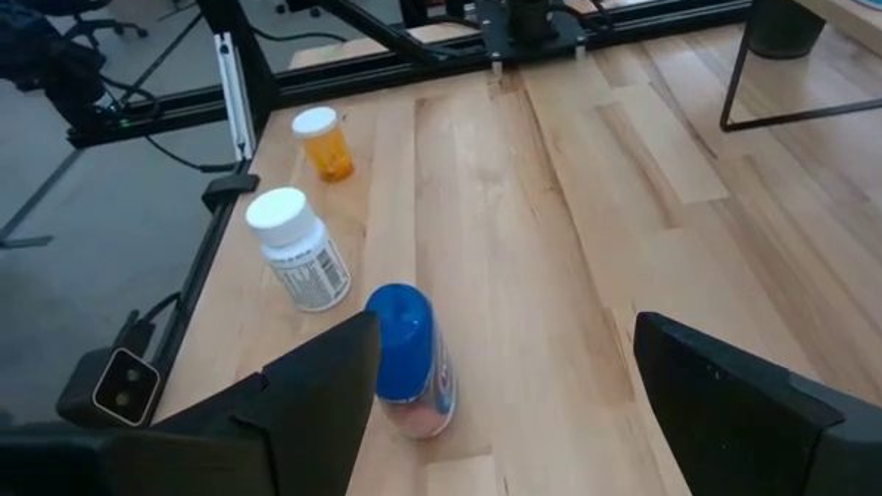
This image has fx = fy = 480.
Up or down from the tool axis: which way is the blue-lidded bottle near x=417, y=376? down
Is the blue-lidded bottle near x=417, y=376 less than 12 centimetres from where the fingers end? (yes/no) no
